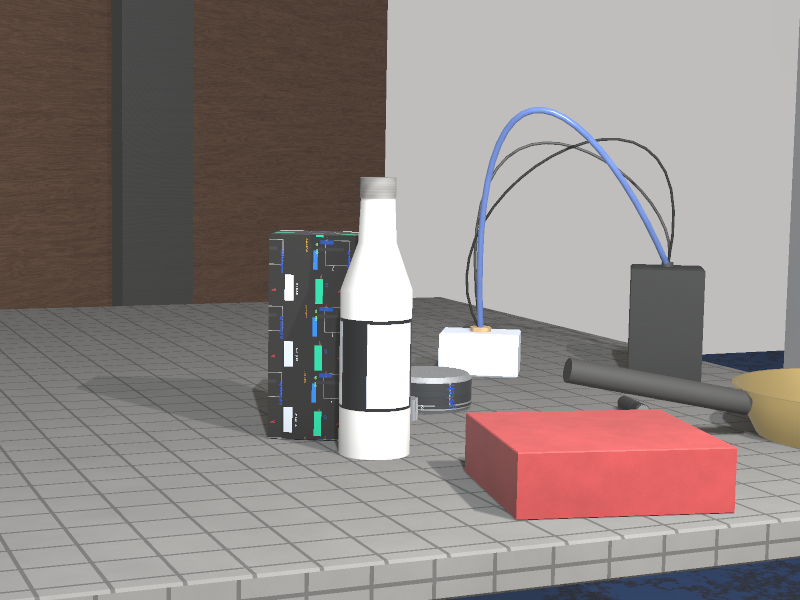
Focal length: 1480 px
**Can you see whether the can seen at <441, 389> or the spot at <165, 73> is farther from the camera?**
the spot at <165, 73>

**Distance of the spot at <378, 138> from the lens?**
626 centimeters

**Camera distance of the box seen at <599, 464>?**
104 centimeters

**What's the depth to the spot at <152, 1>?**
363 centimeters

**Of the spot at <431, 383> and the spot at <14, 454>, which sits deeper in the scene?**
the spot at <431, 383>

**How far does the camera sit from the bottle seen at <375, 335>?**
121 centimeters

**Depth to the spot at <634, 385>, please.**
130 centimeters

